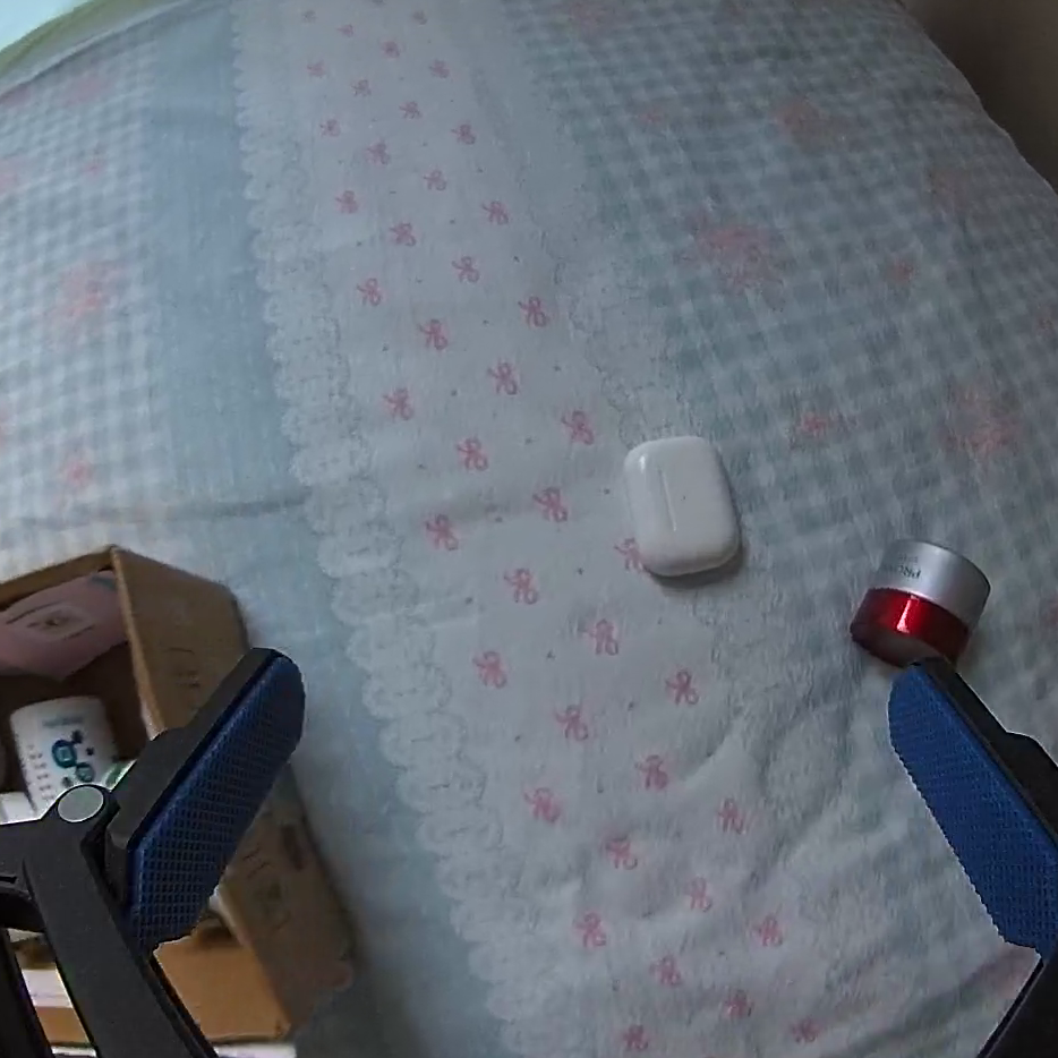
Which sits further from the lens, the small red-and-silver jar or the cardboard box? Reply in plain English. I think the small red-and-silver jar.
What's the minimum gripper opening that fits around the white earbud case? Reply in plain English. About 0.045 meters, judging by the image.
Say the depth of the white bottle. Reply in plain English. Depth: 0.205 meters.
